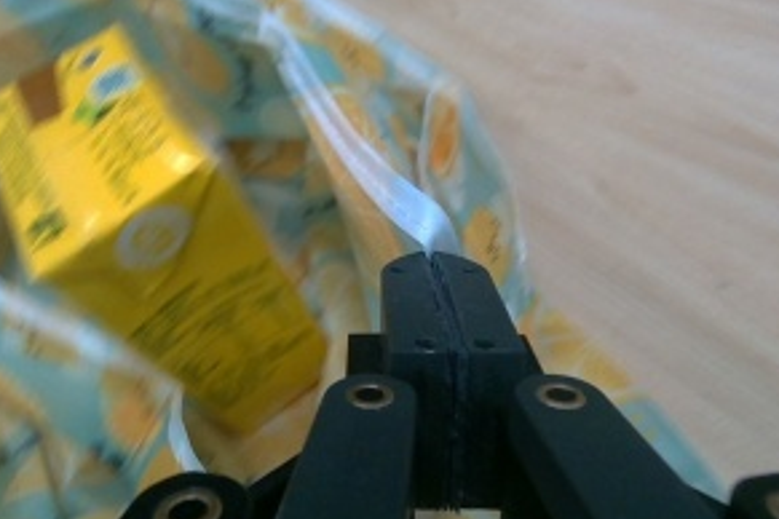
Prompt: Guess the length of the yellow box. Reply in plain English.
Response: Best guess, 11.6 cm.

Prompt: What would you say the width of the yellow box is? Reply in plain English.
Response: Looks like 3.8 cm.

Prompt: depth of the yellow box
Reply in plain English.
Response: Around 10.9 cm.

